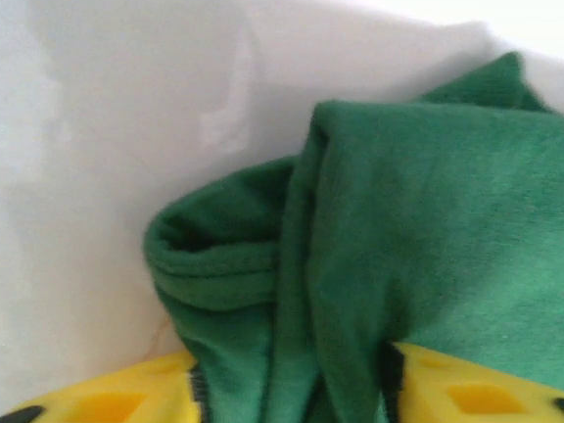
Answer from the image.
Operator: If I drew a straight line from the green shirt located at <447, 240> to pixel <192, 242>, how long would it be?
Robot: 5.3 centimeters.
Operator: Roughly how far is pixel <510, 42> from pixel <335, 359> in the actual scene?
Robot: 8.4 centimeters.
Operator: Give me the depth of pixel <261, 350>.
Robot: 8.0 centimeters.
